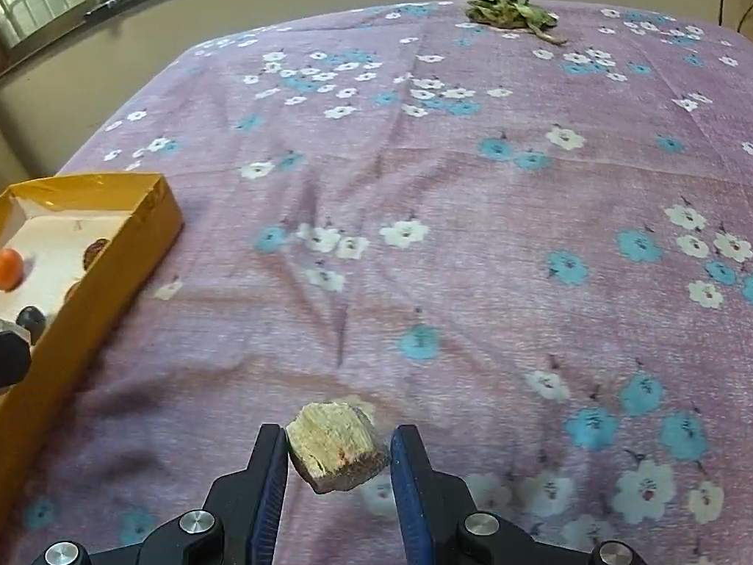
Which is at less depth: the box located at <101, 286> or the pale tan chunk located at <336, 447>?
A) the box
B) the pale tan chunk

B)

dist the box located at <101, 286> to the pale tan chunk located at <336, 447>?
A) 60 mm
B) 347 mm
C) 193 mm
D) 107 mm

C)

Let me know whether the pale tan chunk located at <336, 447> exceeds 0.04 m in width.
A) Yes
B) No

B)

